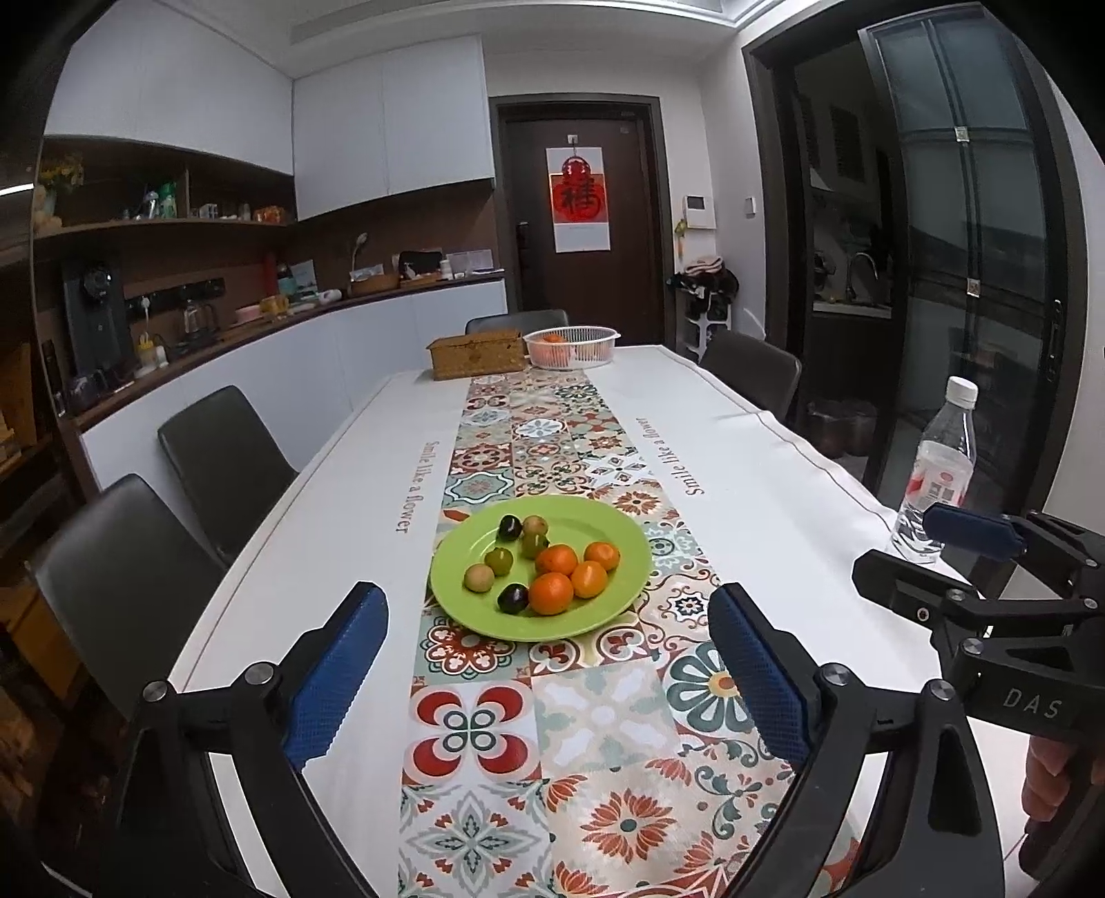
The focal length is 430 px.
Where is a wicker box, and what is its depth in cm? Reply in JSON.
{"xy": [496, 350], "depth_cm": 111.3}
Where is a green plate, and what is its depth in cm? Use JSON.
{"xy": [581, 522], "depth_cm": 47.8}
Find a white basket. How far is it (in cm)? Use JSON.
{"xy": [588, 347], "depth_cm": 106.7}
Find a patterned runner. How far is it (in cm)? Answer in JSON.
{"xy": [604, 762], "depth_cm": 24.0}
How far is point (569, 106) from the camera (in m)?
1.801
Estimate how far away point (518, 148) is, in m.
1.971
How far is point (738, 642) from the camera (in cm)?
9.2
